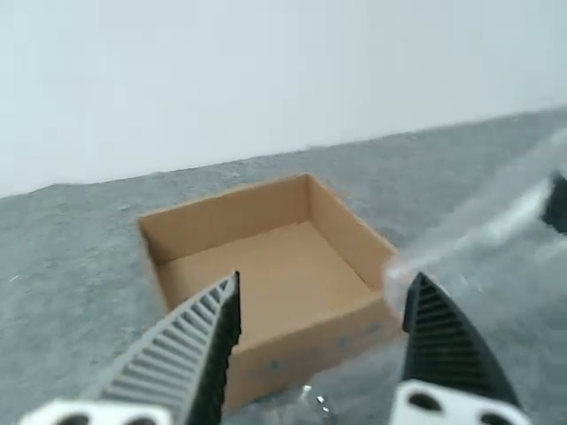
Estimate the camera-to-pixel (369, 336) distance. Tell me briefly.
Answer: The camera is 10.1 inches from pixel (369, 336).
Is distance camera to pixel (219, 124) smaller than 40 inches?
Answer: Yes
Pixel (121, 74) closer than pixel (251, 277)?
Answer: No
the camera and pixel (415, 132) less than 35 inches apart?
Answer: Yes
